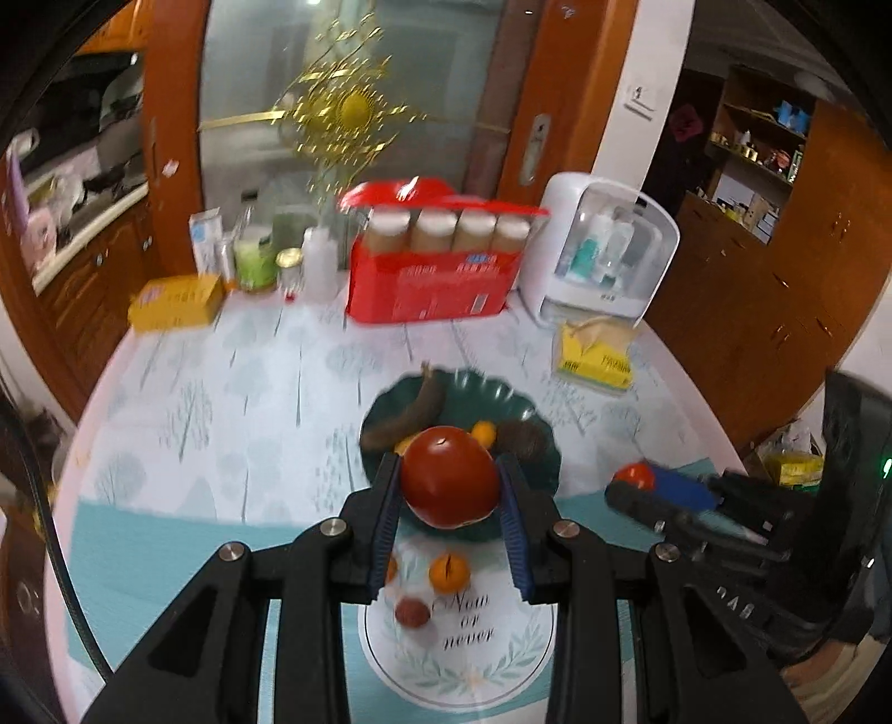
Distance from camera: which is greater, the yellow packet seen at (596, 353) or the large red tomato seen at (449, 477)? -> the yellow packet
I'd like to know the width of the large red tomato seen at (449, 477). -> 31 millimeters
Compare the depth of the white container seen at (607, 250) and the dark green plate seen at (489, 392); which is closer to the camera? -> the dark green plate
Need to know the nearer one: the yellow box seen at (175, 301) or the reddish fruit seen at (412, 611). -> the reddish fruit
